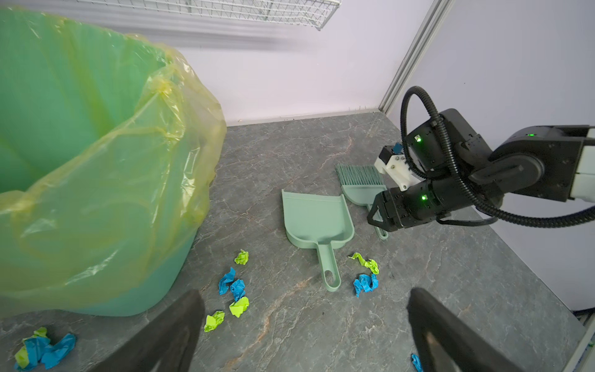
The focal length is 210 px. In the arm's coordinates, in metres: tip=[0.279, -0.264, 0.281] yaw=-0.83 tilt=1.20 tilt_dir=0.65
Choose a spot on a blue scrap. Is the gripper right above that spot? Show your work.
Blue scrap: at (228, 278)
Going straight down, the gripper lands at: (256, 357)
Gap right in the picture ≈ -0.058 m
Gap up in the picture ≈ 0.094 m
Picture right, in the arm's axes = (cos(yaw), sin(yaw)) = (cos(-0.83), sin(-0.83)) = (0.675, -0.738)
Picture up, in the arm's axes = (-sin(yaw), cos(yaw)) = (0.738, 0.675)
Move = gap right × picture right + gap up × picture up = -0.058 × (0.675, -0.738) + 0.094 × (0.738, 0.675) = (0.030, 0.106) m
Goal = tip + move = (0.279, -0.264) + (0.030, 0.106) = (0.309, -0.158) m
Distance to move = √(0.030² + 0.106²) = 0.110 m
Lined up (within 0.02 m)? 0.110 ≥ 0.02, so no
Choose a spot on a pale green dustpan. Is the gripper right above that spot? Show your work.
Pale green dustpan: at (319, 223)
Going straight down, the gripper lands at: (256, 357)
Gap right in the picture ≈ 0.102 m
Gap up in the picture ≈ 0.206 m
Picture right, in the arm's axes = (cos(yaw), sin(yaw)) = (cos(-0.83), sin(-0.83)) = (0.675, -0.738)
Picture up, in the arm's axes = (-sin(yaw), cos(yaw)) = (0.738, 0.675)
Move = gap right × picture right + gap up × picture up = 0.102 × (0.675, -0.738) + 0.206 × (0.738, 0.675) = (0.221, 0.064) m
Goal = tip + move = (0.279, -0.264) + (0.221, 0.064) = (0.500, -0.200) m
Distance to move = √(0.221² + 0.064²) = 0.230 m
Lined up (within 0.02 m)? 0.230 ≥ 0.02, so no
